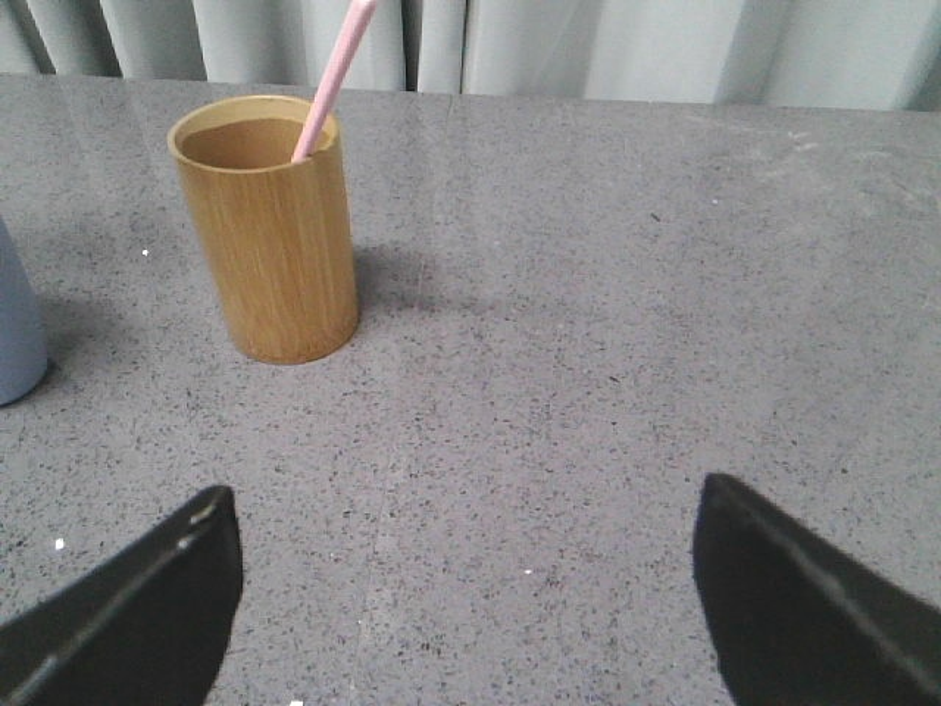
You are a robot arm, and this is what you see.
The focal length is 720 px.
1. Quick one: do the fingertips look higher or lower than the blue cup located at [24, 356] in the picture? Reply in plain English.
The fingertips are lower in the picture.
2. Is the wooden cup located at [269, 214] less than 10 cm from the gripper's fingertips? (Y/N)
N
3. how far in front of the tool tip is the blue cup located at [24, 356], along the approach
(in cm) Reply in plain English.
The axial distance from the jaws to the blue cup located at [24, 356] is 26.1 cm.
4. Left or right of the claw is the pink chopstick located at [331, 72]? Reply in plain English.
The pink chopstick located at [331, 72] lies to the gripper's left.
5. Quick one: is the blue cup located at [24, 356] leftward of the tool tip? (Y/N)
Y
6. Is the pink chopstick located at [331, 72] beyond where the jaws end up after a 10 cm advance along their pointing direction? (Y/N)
Y
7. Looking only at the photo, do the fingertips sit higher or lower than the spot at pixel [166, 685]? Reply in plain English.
In the photo, the fingertips appear higher than the spot at pixel [166, 685].
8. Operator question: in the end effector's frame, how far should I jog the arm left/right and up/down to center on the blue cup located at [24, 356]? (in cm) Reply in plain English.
To line the gripper up with the blue cup located at [24, 356] in its own frame, it should move 24.0 cm left and 7.6 cm down.
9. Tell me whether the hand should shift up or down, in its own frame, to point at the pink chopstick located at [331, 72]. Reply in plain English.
In the gripper frame, pointing straight at the pink chopstick located at [331, 72] requires the gripper to move up.
